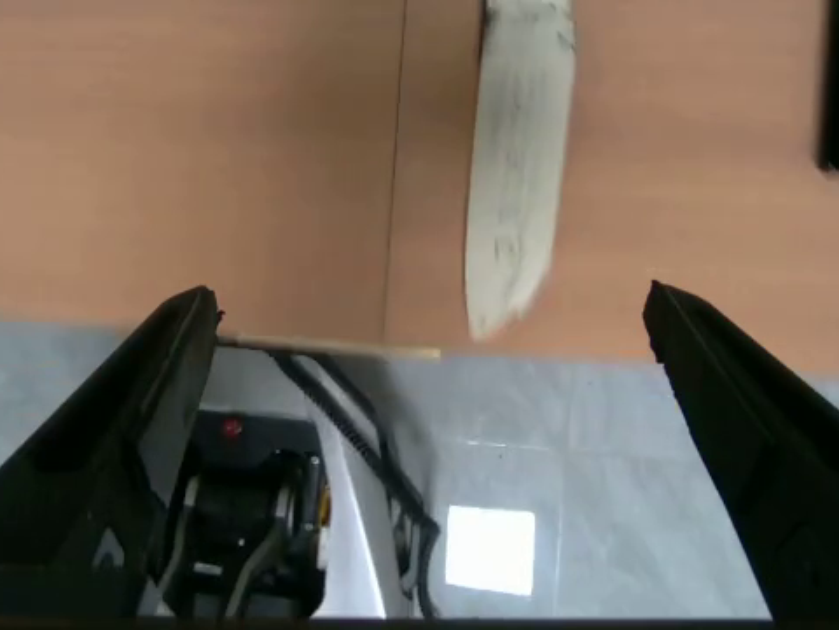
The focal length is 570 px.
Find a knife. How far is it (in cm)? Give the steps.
Location: (516, 158)
Endpoints: (472, 165), (561, 174)
Span in the image = √((561 - 472)² + (174 - 165)²) = 89 px
True span ≈ 3.9 cm
Depth = focal length · true span / span in the image = 570 · 3.9 / 89 = 25.0 cm
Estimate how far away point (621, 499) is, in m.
0.978
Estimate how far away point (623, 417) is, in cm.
95.8
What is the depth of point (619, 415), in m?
0.958
